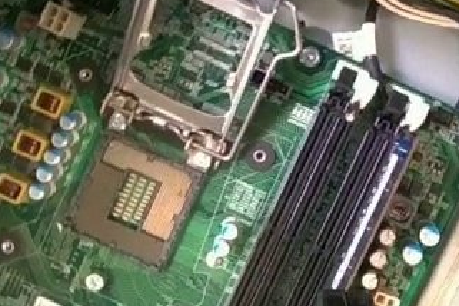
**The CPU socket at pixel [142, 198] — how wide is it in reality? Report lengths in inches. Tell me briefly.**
The width of the CPU socket at pixel [142, 198] is 1.6 in.

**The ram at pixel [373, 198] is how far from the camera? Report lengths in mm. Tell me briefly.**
The estimated depth of the ram at pixel [373, 198] from the camera is 204 mm.

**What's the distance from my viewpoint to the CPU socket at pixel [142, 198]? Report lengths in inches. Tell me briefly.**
The distance from the camera to the CPU socket at pixel [142, 198] is 8.8 in.

